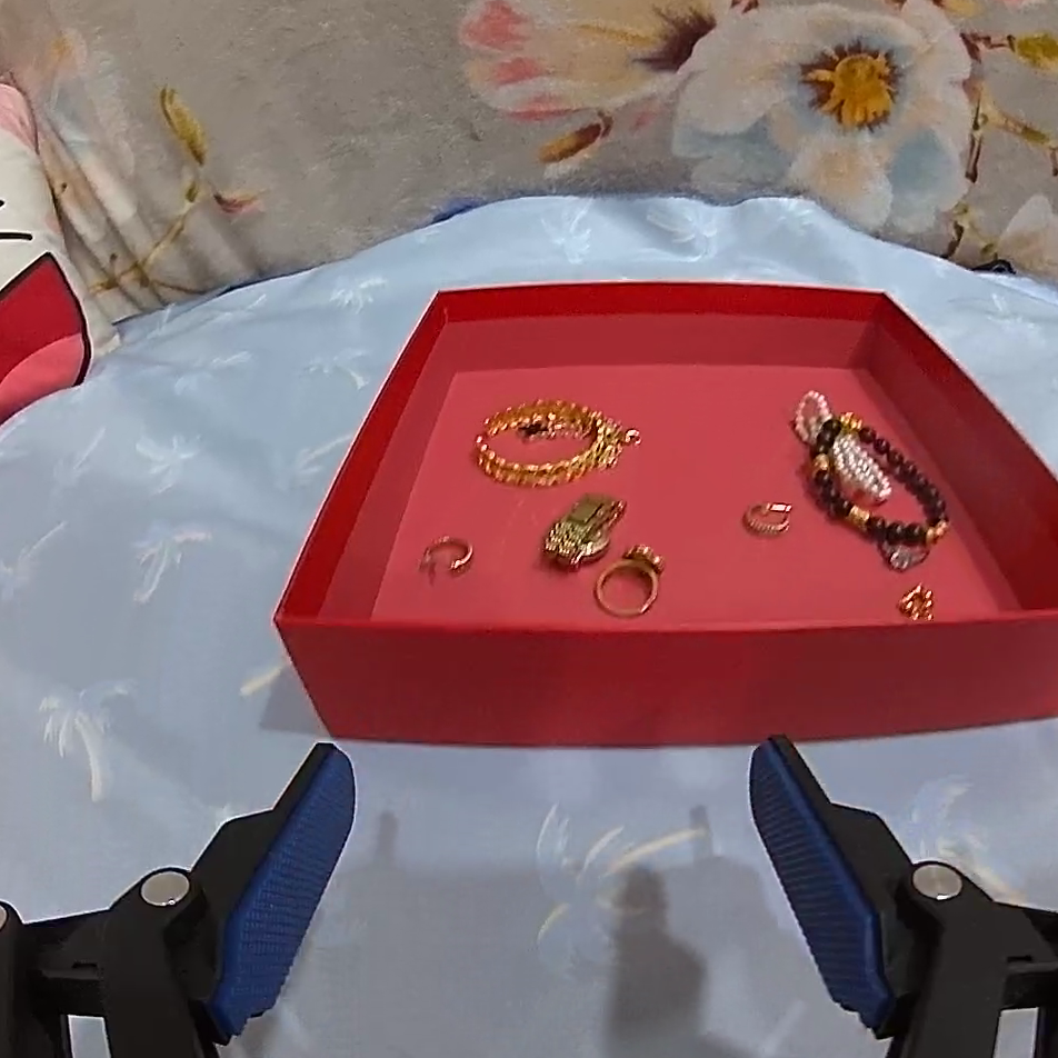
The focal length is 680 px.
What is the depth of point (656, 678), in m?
0.160
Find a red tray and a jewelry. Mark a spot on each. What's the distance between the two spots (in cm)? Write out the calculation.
Red tray: pixel (784, 632), depth ≈ 14.7 cm
Jewelry: pixel (544, 417), depth ≈ 31.5 cm
Difference across the image ≈ 10.1 cm
Depth difference = 31.5 - 14.7 = 16.8 cm
Distance = √(difference across the image² + depth difference²) = √(10.1² + 16.8²) = 19.6 cm
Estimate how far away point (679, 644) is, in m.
0.151
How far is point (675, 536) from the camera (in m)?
0.249
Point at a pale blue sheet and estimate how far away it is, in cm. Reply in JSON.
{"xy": [556, 1025], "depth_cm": 12.3}
